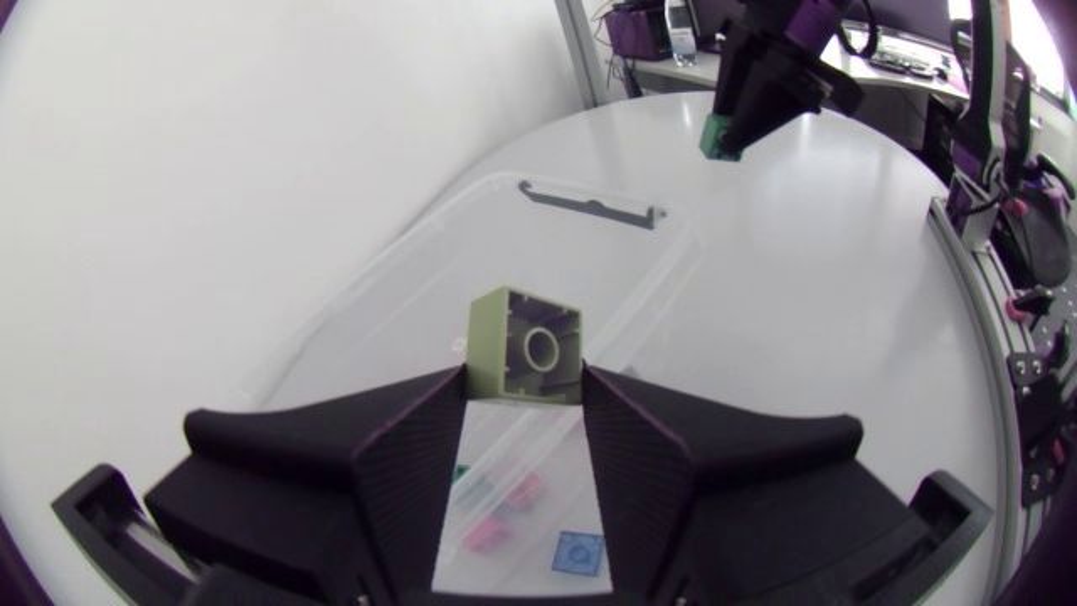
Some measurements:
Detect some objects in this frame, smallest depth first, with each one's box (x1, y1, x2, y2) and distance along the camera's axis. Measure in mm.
- blue toy block: [552, 532, 604, 577]; 206 mm
- clear plastic container: [237, 173, 702, 596]; 258 mm
- clear plastic bottle: [665, 0, 697, 67]; 929 mm

